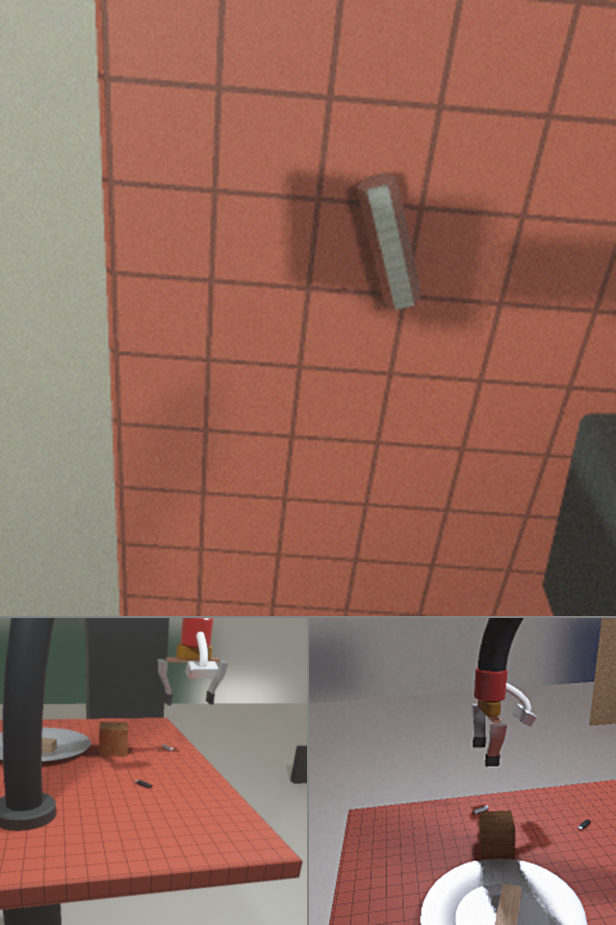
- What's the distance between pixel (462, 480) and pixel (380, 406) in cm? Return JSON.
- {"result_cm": 3.8}
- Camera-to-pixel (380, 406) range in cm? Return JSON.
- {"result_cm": 22.3}
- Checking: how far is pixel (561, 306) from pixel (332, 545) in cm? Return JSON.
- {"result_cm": 10.5}
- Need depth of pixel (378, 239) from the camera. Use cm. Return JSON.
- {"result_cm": 18.6}
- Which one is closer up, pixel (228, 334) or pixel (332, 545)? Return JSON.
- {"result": "pixel (228, 334)"}
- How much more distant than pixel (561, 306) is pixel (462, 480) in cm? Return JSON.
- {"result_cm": 3.2}
